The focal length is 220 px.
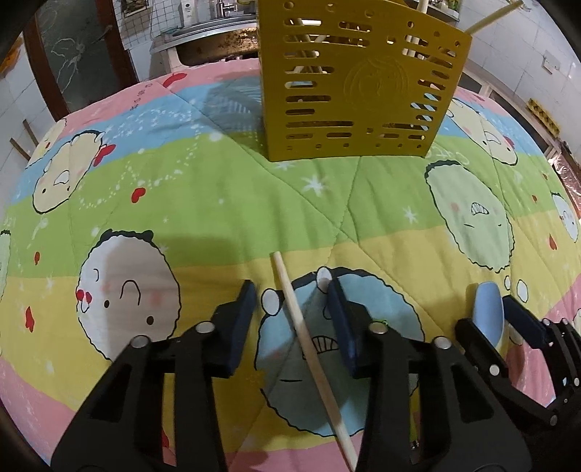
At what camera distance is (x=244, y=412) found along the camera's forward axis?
86mm

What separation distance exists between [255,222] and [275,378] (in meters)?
0.092

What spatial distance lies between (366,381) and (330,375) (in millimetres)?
21

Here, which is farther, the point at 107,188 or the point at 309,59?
the point at 107,188

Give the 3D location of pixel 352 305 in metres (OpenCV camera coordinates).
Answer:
(0.028, 0.033, 0.093)

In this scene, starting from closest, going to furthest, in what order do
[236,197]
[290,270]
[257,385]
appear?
1. [257,385]
2. [290,270]
3. [236,197]

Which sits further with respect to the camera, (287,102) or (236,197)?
(236,197)

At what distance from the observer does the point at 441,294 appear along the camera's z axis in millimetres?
116

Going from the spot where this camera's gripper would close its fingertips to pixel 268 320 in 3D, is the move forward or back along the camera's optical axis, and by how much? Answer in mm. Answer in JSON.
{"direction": "back", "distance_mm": 19}

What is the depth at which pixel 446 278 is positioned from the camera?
12.0 cm

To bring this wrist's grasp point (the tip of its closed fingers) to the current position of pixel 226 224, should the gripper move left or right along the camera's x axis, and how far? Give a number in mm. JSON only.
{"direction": "left", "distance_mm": 40}

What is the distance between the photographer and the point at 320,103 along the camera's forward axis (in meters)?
0.129

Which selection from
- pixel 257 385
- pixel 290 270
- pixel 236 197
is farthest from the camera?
pixel 236 197

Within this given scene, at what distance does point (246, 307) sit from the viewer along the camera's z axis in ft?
0.322

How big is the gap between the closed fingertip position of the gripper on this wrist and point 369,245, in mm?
55

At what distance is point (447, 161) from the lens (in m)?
0.174

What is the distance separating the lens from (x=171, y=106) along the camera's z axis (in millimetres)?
202

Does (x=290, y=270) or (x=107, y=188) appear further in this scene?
(x=107, y=188)

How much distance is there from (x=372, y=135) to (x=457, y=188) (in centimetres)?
9.1

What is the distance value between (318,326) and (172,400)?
9.4 cm

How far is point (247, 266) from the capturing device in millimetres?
125

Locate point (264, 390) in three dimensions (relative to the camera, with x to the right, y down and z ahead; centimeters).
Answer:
(-1.3, 8.1, 9.3)

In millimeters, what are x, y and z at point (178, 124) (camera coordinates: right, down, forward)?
(-110, -105, 184)

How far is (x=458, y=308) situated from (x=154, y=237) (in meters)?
0.209

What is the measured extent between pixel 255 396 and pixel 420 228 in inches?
5.73

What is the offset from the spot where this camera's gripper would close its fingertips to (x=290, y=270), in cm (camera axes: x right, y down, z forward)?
(0.0, -1.3, -0.6)

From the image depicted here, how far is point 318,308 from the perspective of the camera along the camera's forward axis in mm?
115
